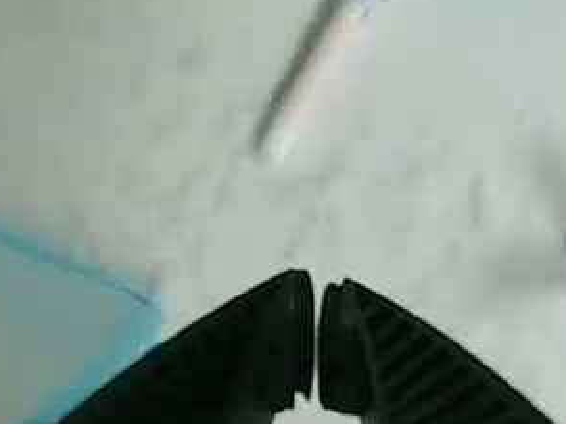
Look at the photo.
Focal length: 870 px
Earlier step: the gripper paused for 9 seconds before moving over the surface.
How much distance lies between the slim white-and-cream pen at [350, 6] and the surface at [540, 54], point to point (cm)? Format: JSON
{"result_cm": 7.9}
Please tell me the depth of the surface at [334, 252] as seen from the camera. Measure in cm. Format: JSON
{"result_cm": 33.5}
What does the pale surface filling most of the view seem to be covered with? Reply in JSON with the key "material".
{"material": "wrinkled white cloth or sheet-like material"}
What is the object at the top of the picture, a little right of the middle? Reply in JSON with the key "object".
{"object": "a slim, whitish pen-like stick"}
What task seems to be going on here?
The gripper may be about to pick up the slim pale stick, though the photo alone doesn't make the task certain.
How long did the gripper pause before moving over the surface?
The gripper paused for 9 seconds.
